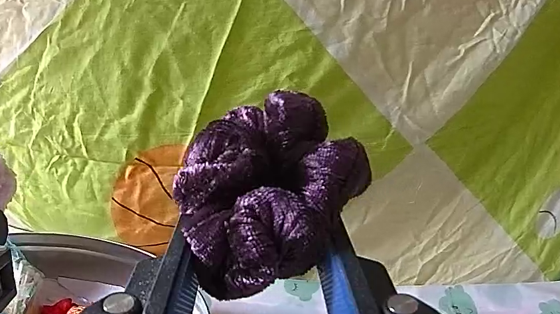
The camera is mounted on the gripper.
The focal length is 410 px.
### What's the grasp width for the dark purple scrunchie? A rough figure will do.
55mm

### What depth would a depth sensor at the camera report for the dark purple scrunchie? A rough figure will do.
105mm

